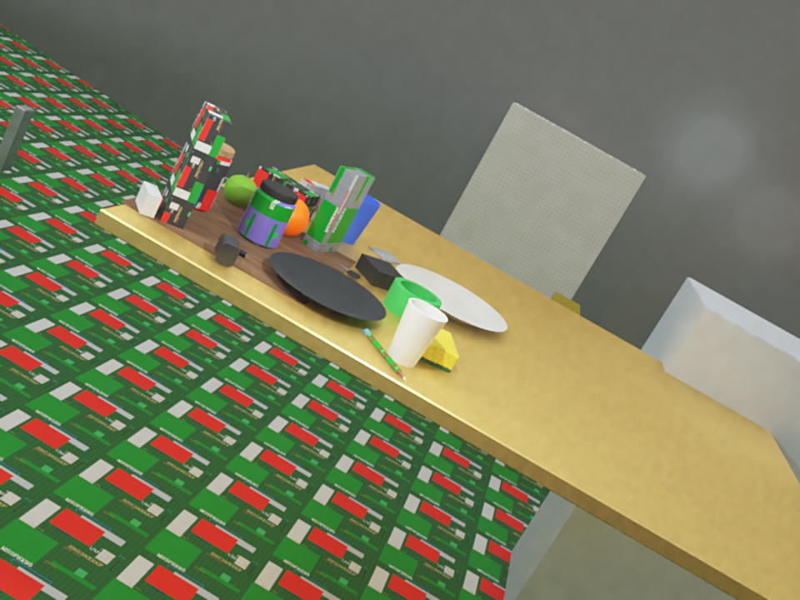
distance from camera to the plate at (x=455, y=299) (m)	2.0
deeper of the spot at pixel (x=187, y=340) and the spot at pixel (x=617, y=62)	spot at pixel (x=617, y=62)
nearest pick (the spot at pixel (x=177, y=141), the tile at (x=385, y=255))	tile at (x=385, y=255)
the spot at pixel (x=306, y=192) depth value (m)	1.9
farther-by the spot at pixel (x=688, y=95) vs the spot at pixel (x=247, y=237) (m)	2.8
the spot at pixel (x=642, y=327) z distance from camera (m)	4.7
